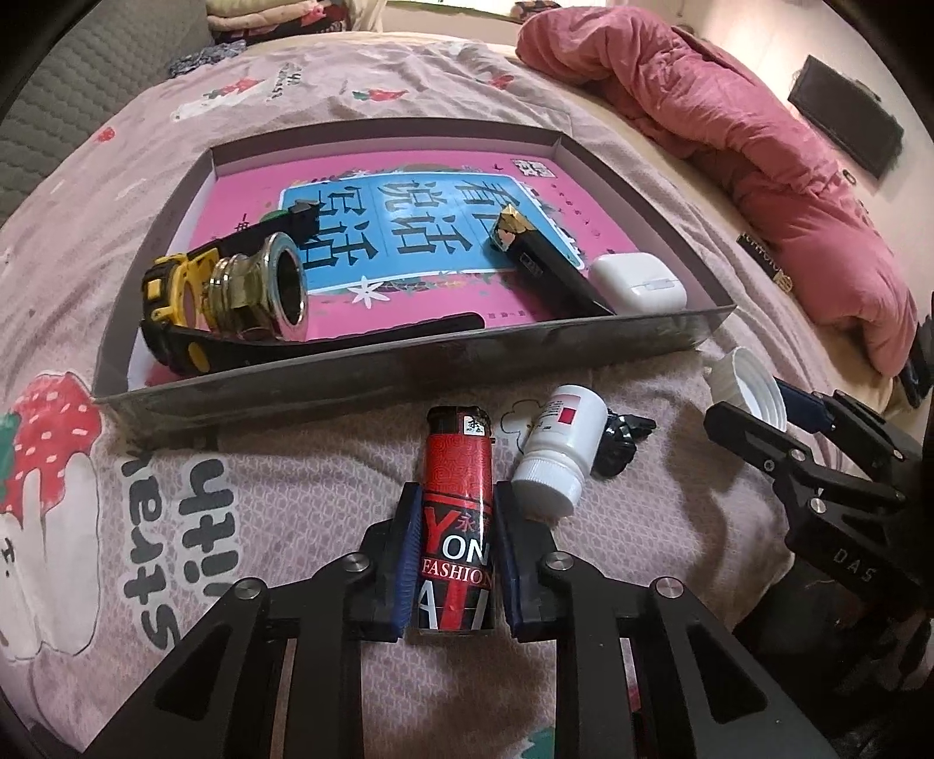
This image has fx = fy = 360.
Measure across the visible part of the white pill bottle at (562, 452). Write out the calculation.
Real size ≈ 2.5 cm
Edges: (526, 439), (592, 464)
Size in pixels = √((592 − 526)² + (464 − 439)²) = 71 px
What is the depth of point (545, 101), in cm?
37.7
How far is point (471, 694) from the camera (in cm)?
9.1
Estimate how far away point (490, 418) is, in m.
0.134
